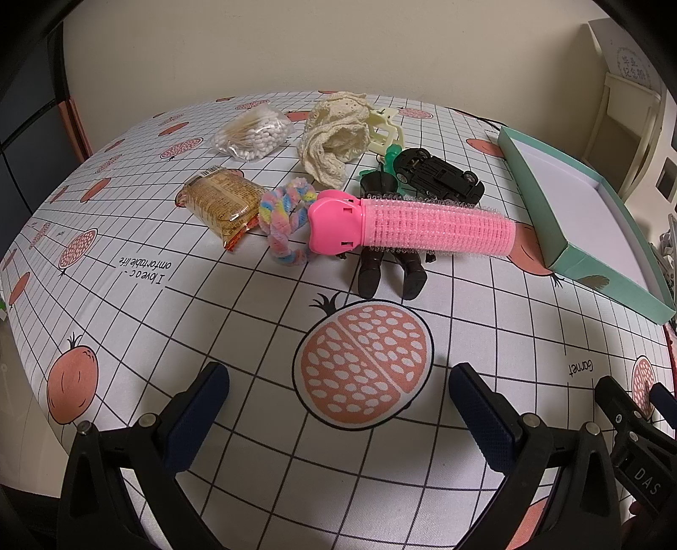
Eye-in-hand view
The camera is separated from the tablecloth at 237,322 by 13 centimeters.
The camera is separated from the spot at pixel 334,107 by 17 centimeters.
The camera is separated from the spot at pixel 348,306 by 14 centimeters.
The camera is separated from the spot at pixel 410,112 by 36 centimeters.
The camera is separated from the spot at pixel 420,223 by 11 centimeters.
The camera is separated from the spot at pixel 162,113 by 54 centimeters.
